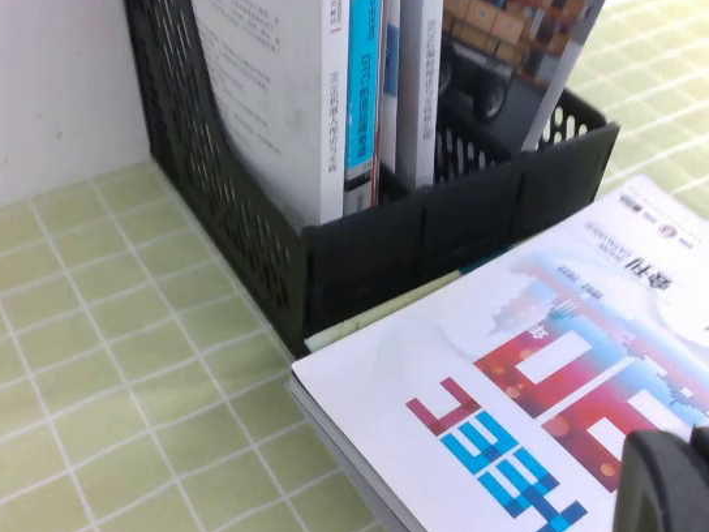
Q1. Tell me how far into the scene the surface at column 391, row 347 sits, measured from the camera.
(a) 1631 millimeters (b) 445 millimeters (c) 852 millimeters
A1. (b)

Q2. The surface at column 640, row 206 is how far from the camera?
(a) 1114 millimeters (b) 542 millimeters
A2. (b)

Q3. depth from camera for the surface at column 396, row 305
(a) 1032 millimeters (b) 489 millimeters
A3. (b)

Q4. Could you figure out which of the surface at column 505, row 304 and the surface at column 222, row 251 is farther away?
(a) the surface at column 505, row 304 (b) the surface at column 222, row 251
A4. (b)

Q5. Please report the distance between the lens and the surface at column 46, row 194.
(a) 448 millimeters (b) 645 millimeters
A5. (b)

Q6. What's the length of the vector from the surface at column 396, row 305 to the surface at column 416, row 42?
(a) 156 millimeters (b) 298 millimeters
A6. (a)

